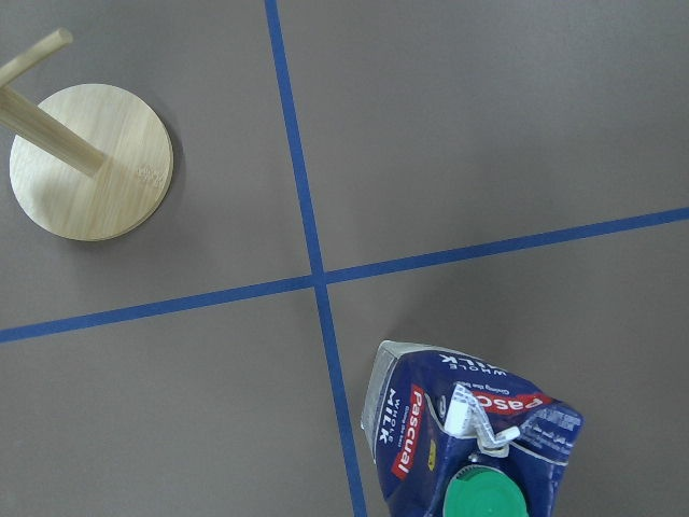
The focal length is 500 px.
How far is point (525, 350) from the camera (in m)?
0.402
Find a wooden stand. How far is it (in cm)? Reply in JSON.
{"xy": [92, 150], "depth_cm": 38.1}
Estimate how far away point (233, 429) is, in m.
0.390
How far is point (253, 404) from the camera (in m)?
0.392
